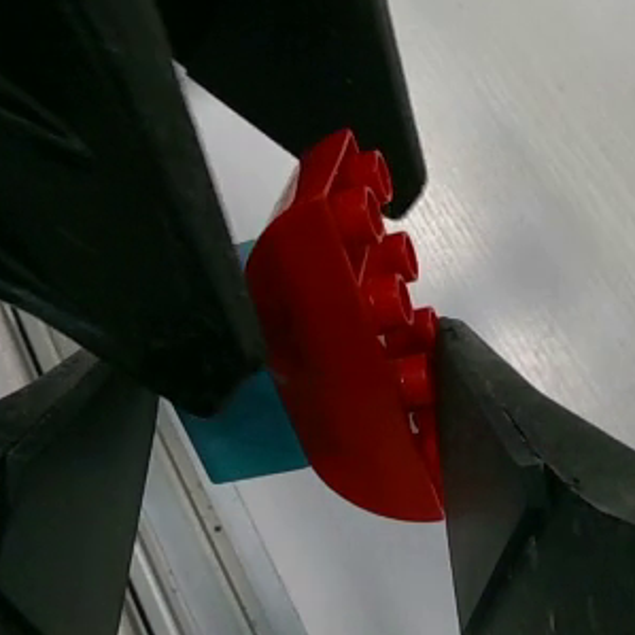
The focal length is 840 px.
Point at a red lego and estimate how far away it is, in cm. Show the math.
Position in the image: (347, 340)
Opposite edges: (306, 153), (393, 517)
Size in the image = √((393 - 306)² + (517 - 153)²) = 374 px
Real size ≈ 6.3 cm
Depth = focal length × real size / size in the image = 840 × 6.3 / 374 = 14.1 cm
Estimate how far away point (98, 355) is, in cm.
10.9
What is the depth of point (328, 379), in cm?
13.4
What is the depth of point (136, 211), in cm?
9.8
